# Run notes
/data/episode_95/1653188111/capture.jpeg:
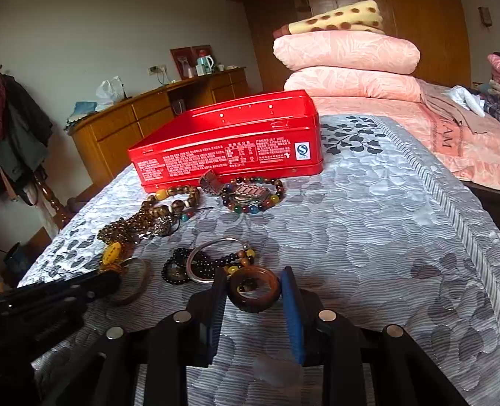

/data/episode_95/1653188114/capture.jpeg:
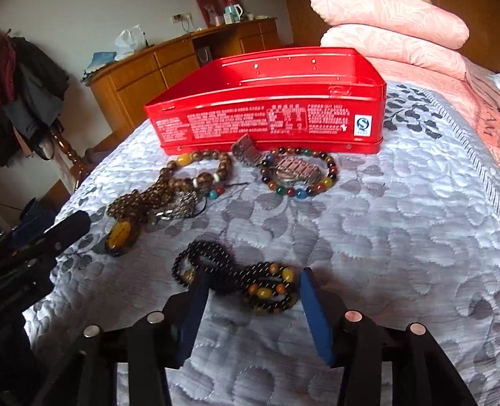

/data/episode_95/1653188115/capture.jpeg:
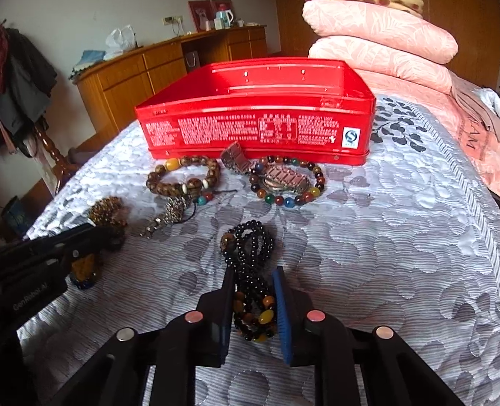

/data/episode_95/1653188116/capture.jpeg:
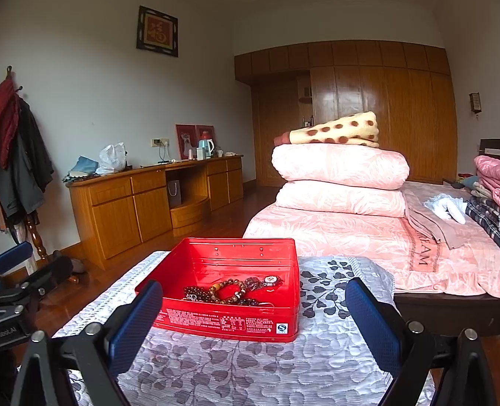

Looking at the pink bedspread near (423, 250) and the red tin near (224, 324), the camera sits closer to the red tin.
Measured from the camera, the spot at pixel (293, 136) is 42.3 inches away.
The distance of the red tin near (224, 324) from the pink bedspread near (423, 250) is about 29.6 inches.
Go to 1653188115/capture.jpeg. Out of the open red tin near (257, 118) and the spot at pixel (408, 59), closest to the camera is the open red tin near (257, 118).
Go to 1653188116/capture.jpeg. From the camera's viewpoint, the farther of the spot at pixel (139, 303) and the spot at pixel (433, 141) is the spot at pixel (433, 141).
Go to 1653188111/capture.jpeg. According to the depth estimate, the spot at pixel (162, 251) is 7.5 inches from the camera.
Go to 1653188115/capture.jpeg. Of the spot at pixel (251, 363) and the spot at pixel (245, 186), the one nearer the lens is the spot at pixel (251, 363).
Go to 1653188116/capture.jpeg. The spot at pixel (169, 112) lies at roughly 97.1 inches from the camera.
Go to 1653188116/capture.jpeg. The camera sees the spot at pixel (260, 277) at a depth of 17.7 inches.
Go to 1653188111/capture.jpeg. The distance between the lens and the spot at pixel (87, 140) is 51.1 inches.
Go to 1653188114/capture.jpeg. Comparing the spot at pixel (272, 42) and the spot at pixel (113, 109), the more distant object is the spot at pixel (272, 42).
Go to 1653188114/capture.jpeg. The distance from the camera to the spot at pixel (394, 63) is 23.7 inches.
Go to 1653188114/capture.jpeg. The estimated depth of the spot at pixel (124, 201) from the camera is 7.6 inches.
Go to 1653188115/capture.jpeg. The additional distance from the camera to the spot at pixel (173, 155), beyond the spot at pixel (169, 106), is 1.8 inches.
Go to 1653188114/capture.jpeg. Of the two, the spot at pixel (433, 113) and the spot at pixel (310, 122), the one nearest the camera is the spot at pixel (310, 122).
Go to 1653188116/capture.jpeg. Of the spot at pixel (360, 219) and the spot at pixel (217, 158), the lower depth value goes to the spot at pixel (360, 219).
